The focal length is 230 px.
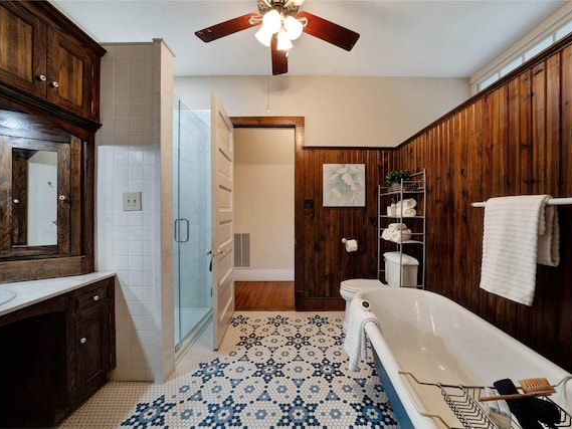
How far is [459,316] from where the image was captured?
1.39 meters

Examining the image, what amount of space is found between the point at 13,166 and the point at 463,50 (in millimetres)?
3534

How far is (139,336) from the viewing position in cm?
160

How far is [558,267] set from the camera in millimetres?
979

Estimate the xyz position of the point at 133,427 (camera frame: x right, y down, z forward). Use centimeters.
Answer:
(-82, 115, 129)

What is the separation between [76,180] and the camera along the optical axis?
1543 mm

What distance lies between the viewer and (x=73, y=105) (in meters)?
1.46

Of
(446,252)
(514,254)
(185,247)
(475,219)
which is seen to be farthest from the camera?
(185,247)

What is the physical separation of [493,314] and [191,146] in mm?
2644

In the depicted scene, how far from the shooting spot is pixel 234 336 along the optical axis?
2131mm

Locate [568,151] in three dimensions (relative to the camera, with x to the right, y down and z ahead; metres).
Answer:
(1.22, -0.27, 0.94)

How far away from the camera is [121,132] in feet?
5.25

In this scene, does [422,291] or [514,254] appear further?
[422,291]

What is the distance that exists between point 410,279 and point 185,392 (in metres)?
1.91

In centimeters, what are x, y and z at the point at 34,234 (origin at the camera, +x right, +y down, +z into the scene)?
(-149, 12, 145)

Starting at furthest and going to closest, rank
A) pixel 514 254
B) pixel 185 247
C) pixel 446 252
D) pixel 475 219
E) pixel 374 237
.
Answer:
pixel 374 237 > pixel 185 247 > pixel 446 252 > pixel 475 219 > pixel 514 254

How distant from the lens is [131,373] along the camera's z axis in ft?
5.27

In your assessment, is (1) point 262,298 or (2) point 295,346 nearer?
(2) point 295,346

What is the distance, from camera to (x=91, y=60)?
156 cm

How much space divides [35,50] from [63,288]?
1261 millimetres

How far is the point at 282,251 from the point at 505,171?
2.98 metres

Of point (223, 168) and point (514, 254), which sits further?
point (223, 168)

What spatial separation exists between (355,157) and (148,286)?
2303mm
